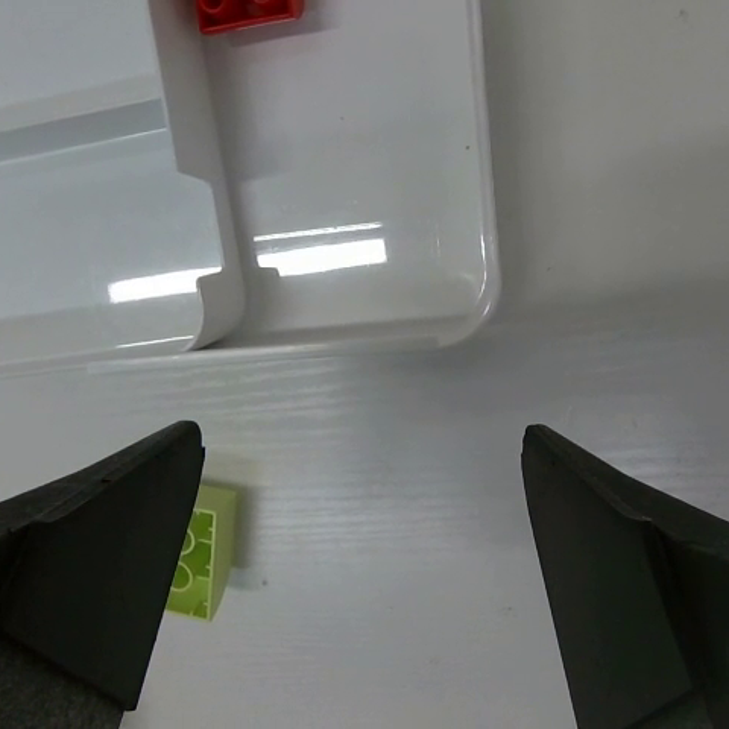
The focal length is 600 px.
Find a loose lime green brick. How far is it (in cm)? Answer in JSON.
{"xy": [201, 549], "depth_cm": 22.6}
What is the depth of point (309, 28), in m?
0.200
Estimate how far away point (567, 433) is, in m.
0.215
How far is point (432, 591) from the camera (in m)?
0.237
